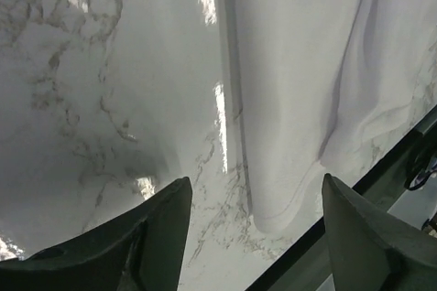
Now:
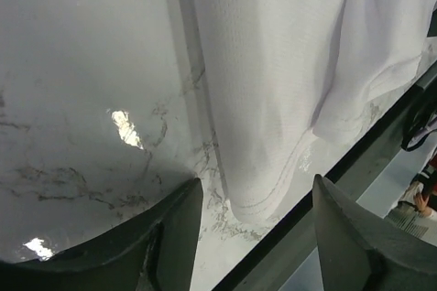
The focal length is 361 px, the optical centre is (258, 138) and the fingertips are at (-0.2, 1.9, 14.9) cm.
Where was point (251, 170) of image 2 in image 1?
[272, 187]
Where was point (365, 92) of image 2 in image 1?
[361, 130]
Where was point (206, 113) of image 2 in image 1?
[240, 141]
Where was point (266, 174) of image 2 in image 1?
[283, 191]
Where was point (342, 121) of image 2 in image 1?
[343, 153]
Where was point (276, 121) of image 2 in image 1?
[290, 149]
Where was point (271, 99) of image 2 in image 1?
[287, 133]
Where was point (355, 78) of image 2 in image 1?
[352, 119]
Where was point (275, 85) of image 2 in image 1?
[290, 123]
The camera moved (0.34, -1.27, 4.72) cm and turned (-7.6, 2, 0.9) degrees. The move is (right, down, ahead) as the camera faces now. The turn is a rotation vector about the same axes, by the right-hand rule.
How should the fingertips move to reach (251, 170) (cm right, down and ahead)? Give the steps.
Match in image 1: (272, 187)
Lens distortion: small
Corrected for the turn = (272, 187) rotated by (7.6, -2, -0.9) degrees = (260, 139)
Parallax in y = 139 - 170 = -31 px
Pixels from centre = 139 - 138 = 1 px
Depth = (focal length * move down - pixels from centre * move ahead) / parallax = (361 * (-1.27) - 1 * 4.72) / (-31) = (-458.47 - 4.72) / (-31) = -463.19 / (-31) = 14.9 cm
Right of the camera = (x - centre x) * depth / focal length = (251 - 258) * 14.9 / 361 = -0.3 cm
Down from the camera = (y - centre y) * depth / focal length = (170 - 138) * 14.9 / 361 = 1.3 cm
Offset = (right, down, depth) - fingertips = (-0.3, 1.3, 14.9) - (-0.2, 1.9, 14.9) = (-0.1, -0.6, 0.0) cm
Between the fingers? yes
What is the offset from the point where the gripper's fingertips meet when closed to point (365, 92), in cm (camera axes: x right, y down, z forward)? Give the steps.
Match in image 1: (361, 130)
Lens distortion: small
Corrected for the turn = (361, 130) rotated by (7.6, -2, -0.9) degrees = (348, 80)
Parallax in x = 348 - 365 = -17 px
Pixels from centre = 348 - 258 = 90 px
Depth = (focal length * move right - pixels from centre * move ahead) / parallax = (361 * 0.34 - 90 * 4.72) / (-17) = (122.74 - 424.8) / (-17) = -302.06 / (-17) = 17.8 cm
Right of the camera = (x - centre x) * depth / focal length = (365 - 258) * 17.8 / 361 = 5.3 cm
Down from the camera = (y - centre y) * depth / focal length = (92 - 138) * 17.8 / 361 = -2.3 cm
Offset = (right, down, depth) - fingertips = (5.3, -2.3, 17.8) - (-0.2, 1.9, 14.9) = (5.5, -4.2, 2.9) cm
Between the fingers? no
